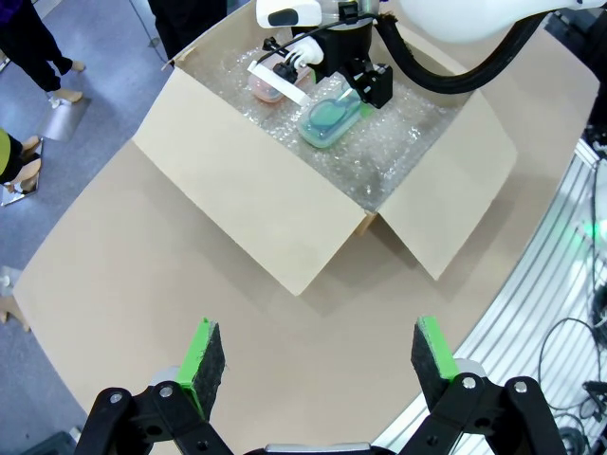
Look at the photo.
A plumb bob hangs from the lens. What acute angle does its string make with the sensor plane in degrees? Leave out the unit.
76

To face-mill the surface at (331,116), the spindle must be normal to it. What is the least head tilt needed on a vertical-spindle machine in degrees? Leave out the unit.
11

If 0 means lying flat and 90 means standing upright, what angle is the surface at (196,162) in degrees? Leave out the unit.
22

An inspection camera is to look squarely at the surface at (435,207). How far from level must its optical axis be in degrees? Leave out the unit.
62

